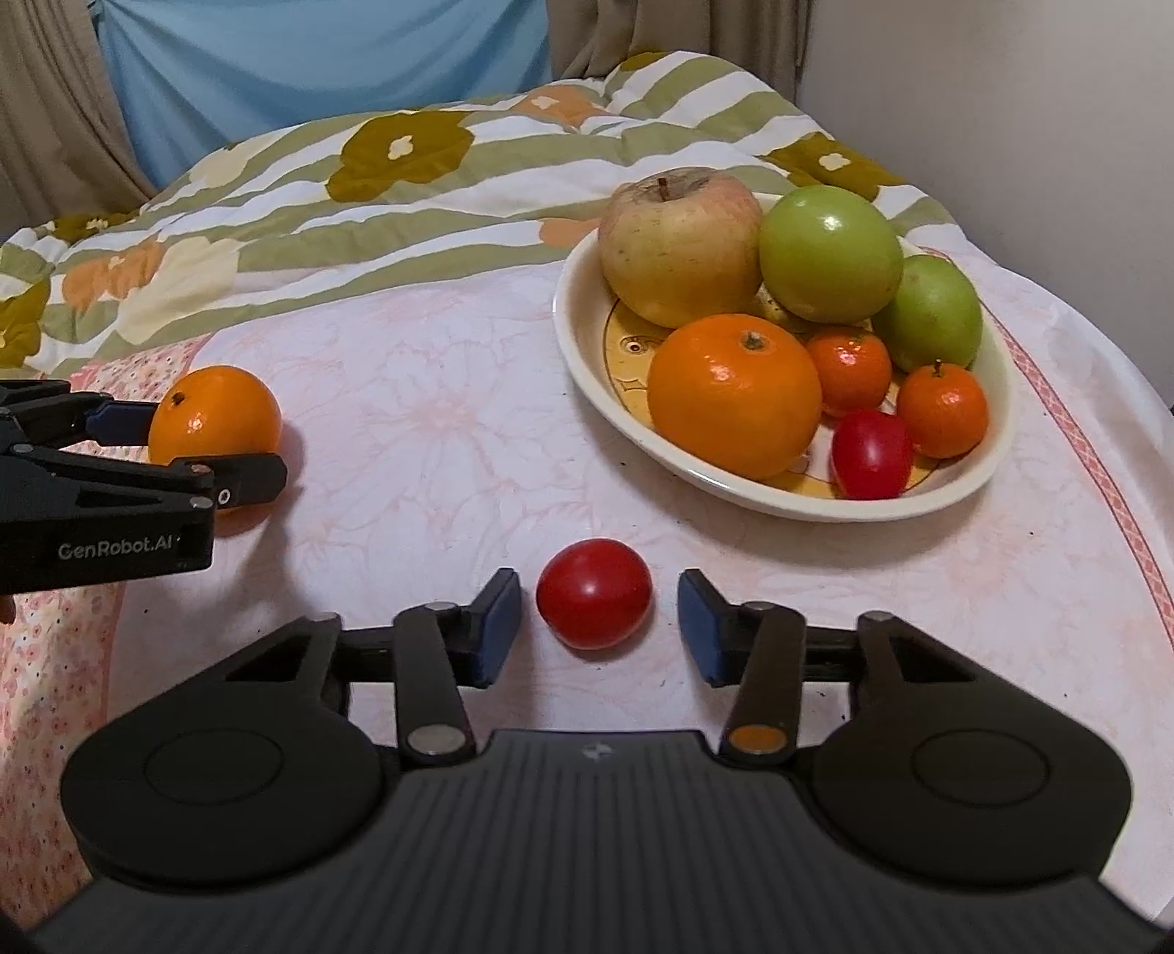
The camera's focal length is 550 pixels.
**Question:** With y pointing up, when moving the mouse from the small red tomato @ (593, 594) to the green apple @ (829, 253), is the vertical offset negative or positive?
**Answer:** Positive

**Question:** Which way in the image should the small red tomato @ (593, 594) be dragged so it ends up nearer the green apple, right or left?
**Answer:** Right

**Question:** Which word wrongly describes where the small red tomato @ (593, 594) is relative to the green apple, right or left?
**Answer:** Right

